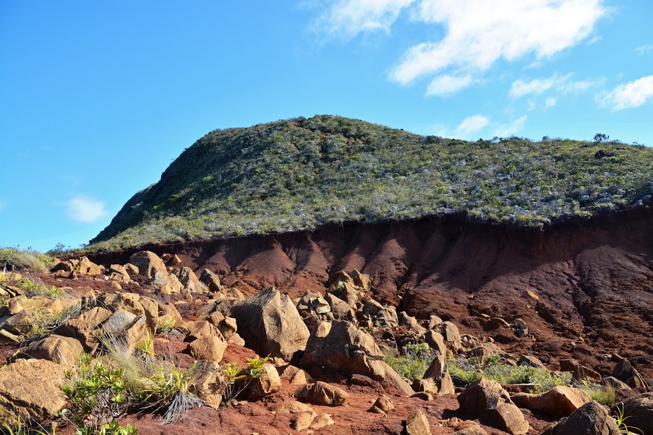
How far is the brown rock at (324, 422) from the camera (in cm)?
434.4
